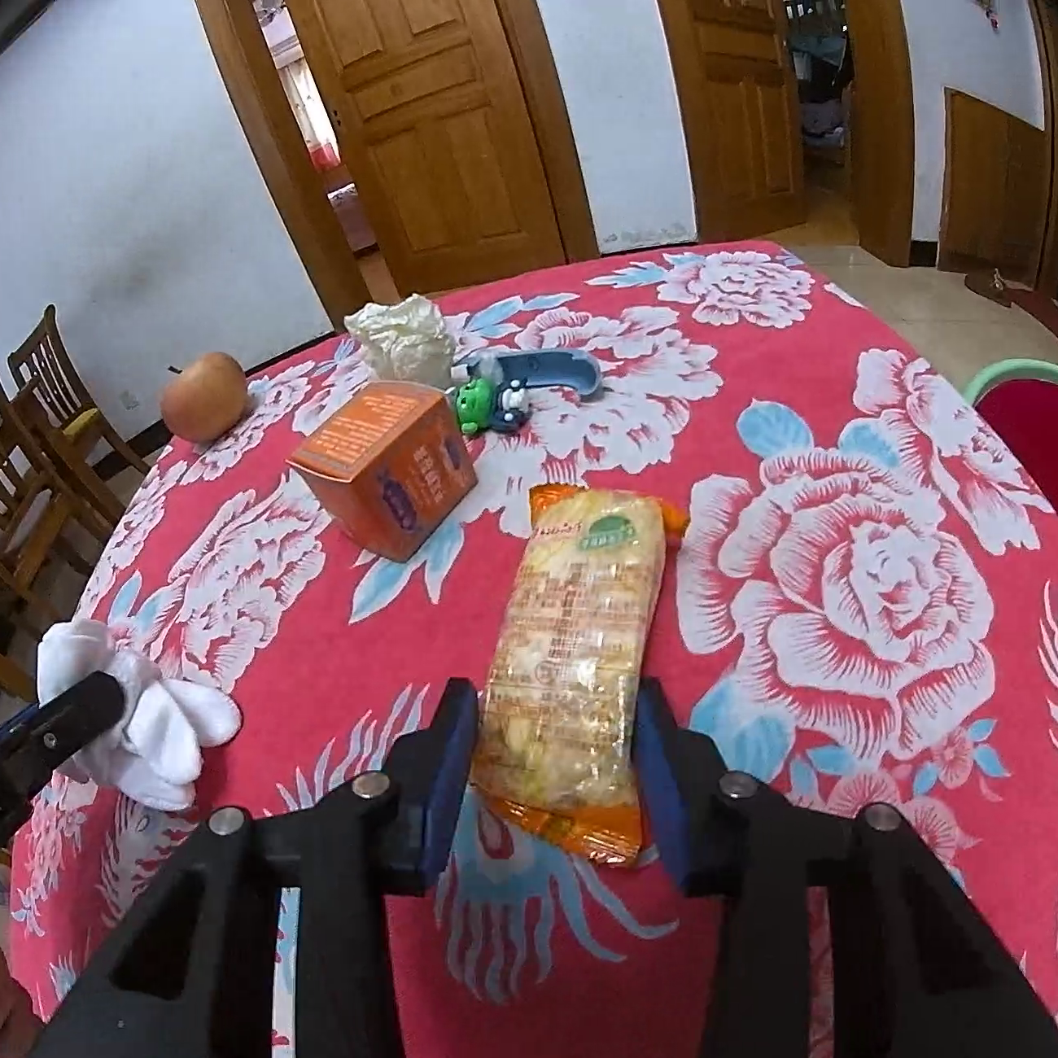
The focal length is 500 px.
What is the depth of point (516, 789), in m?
0.109
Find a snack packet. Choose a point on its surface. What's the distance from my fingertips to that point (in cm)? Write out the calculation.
Where the fingertips would meet: at (554, 704), depth ≈ 12.9 cm
Snack packet: at (580, 641), depth ≈ 12.0 cm
Ahead = object depth − fingertip depth = 12.0 − 12.9 = -0.9 cm
Right of the fingertips ≈ 0.6 cm
Down from the fingertips ≈ -1.8 cm
Distance = √(ahead² + right² + down²) = √((-0.9)² + 0.6² + (-1.8)²) = 2.1 cm
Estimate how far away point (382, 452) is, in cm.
15.3
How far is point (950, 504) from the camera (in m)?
0.141
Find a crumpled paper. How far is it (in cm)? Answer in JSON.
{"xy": [402, 338], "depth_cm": 19.5}
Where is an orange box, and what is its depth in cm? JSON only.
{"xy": [386, 478], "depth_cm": 15.8}
